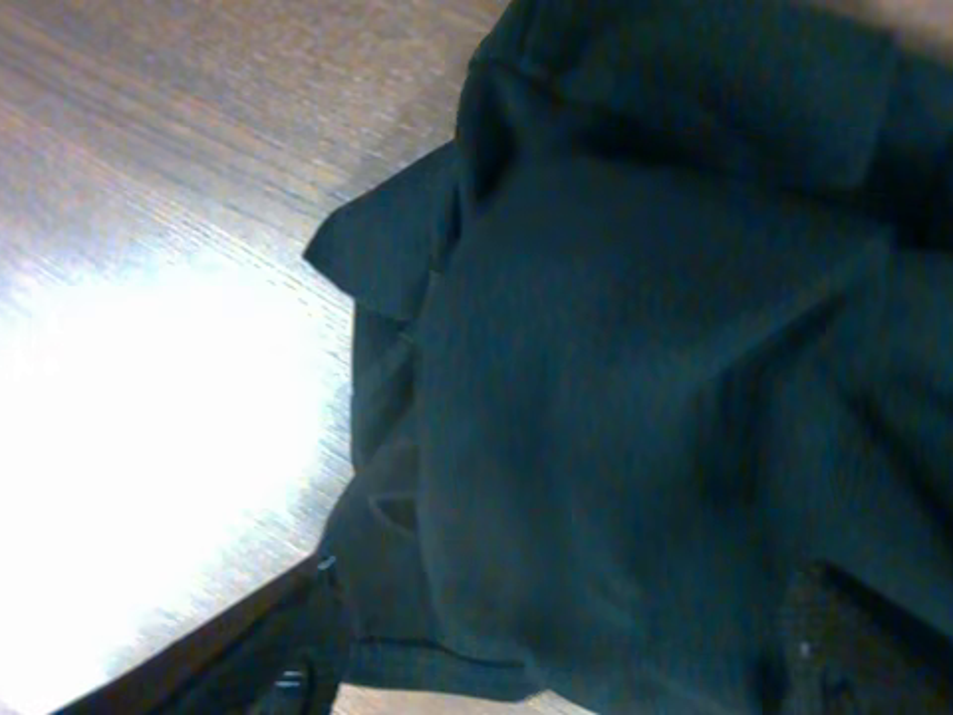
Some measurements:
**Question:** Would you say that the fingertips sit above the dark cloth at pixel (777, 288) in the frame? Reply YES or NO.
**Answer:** NO.

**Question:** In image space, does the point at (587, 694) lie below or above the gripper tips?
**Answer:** Below.

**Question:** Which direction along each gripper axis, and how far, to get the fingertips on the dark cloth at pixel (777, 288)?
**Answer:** Right 2.0in, up 0.8in and forward 3.1in.

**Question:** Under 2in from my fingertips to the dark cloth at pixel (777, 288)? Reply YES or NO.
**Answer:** NO.

